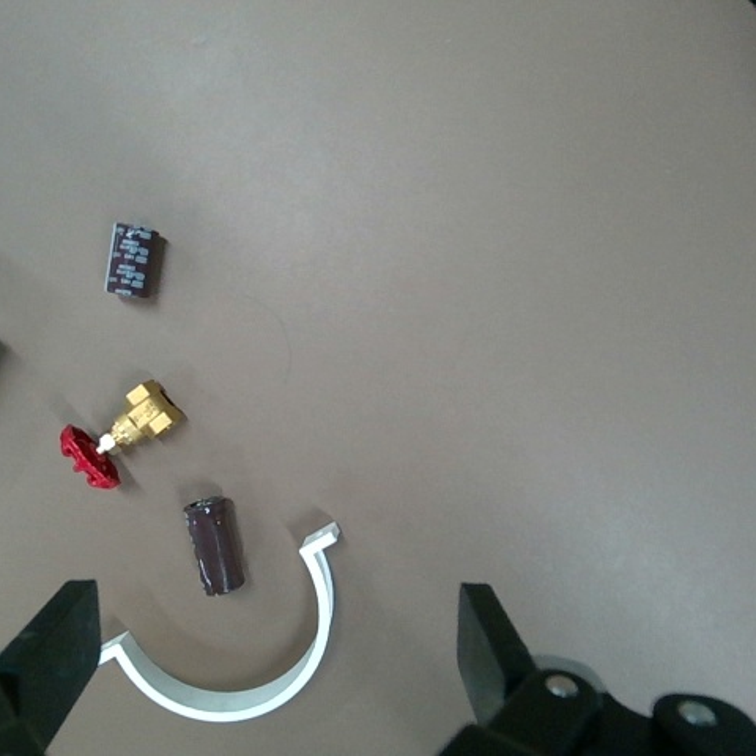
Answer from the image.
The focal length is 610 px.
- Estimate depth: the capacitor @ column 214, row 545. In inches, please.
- The camera is 16.1 inches from the capacitor @ column 214, row 545.
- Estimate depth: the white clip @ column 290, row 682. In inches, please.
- The camera is 16.4 inches from the white clip @ column 290, row 682.
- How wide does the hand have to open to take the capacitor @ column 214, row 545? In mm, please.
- Maybe 30 millimetres.
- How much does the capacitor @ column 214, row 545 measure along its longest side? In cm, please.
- 6.5 centimetres end to end.
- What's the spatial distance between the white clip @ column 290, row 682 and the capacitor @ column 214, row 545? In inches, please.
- About 4.3 inches apart.
